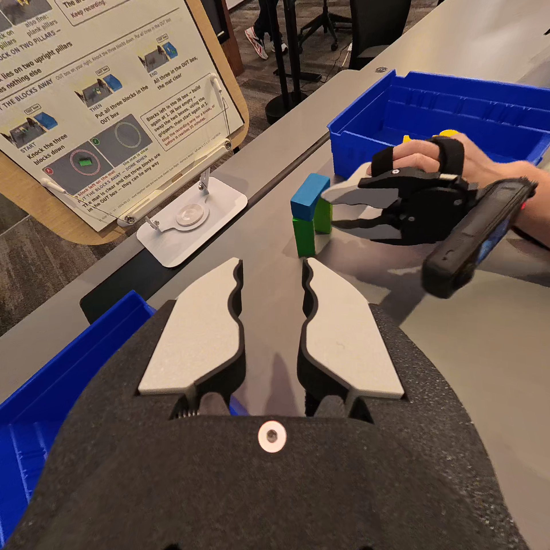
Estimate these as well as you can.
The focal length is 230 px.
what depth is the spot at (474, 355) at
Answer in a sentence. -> The distance from the camera to the spot at (474, 355) is 287 millimeters.
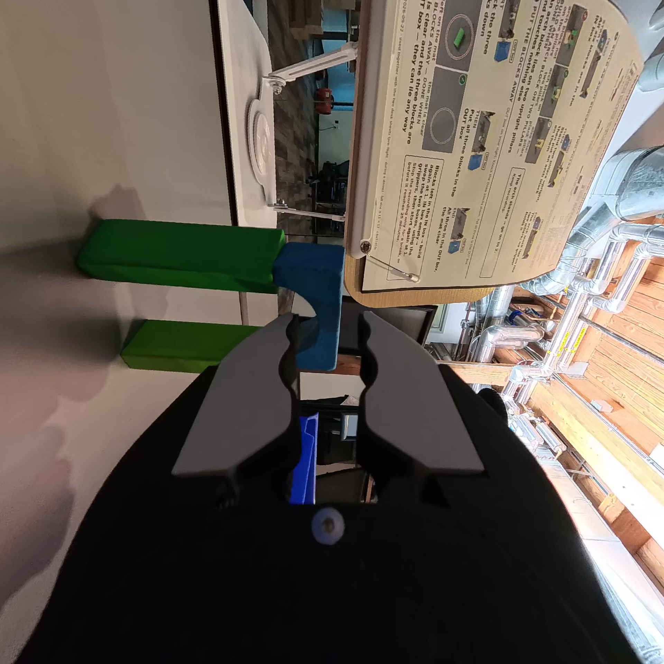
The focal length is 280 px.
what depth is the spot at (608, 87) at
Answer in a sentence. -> The distance from the camera to the spot at (608, 87) is 332 millimeters.
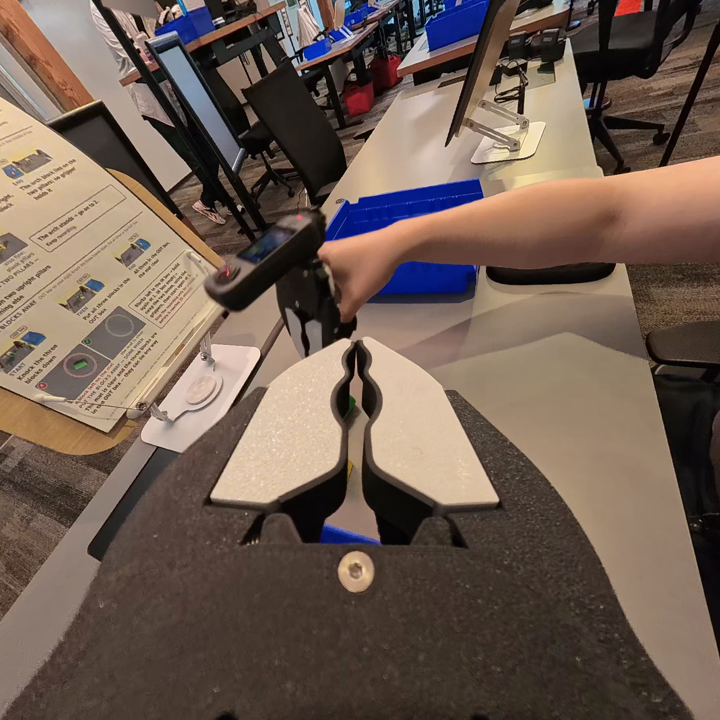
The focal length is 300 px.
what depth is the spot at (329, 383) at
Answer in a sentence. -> The distance from the camera to the spot at (329, 383) is 98 millimeters.
